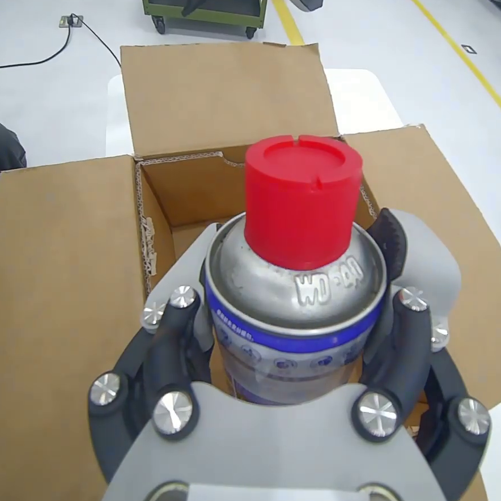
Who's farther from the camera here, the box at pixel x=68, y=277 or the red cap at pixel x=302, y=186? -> Probably the box.
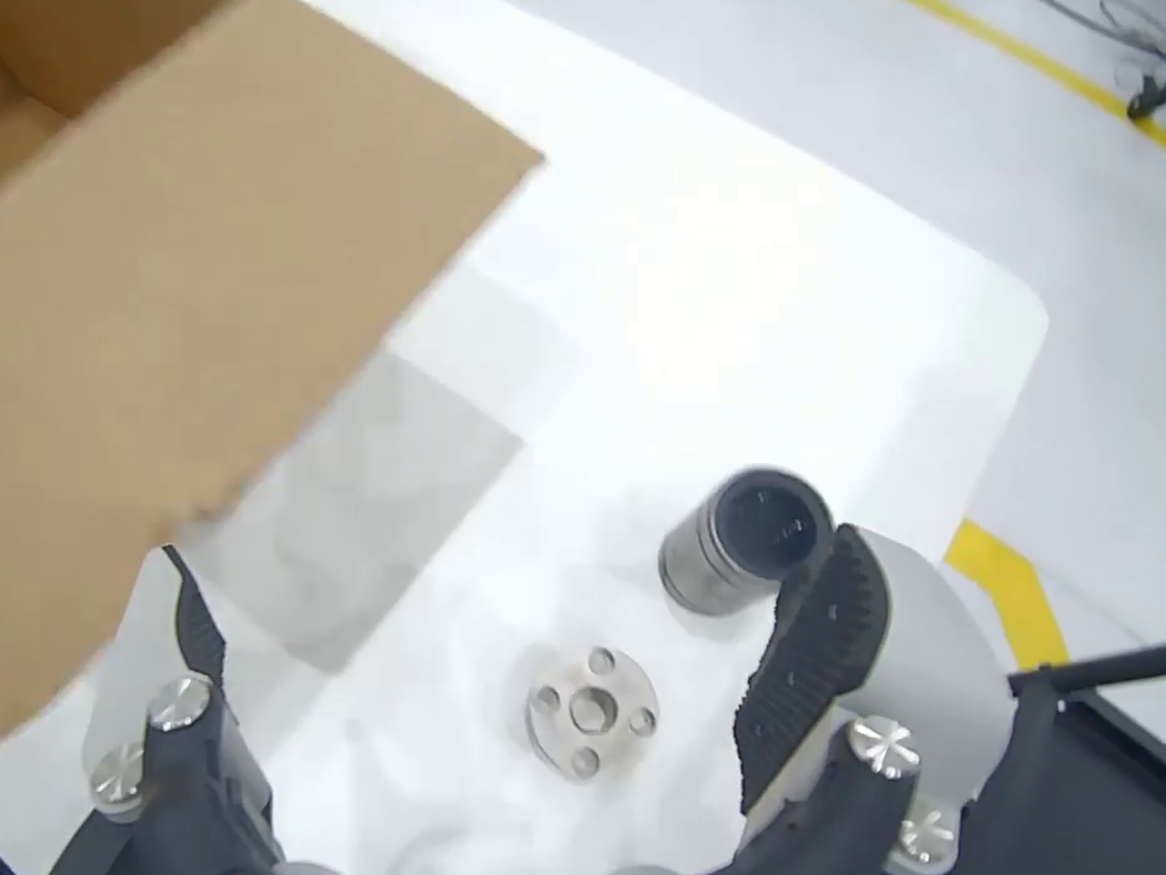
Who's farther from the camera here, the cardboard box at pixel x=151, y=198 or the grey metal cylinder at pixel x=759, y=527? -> Probably the grey metal cylinder.
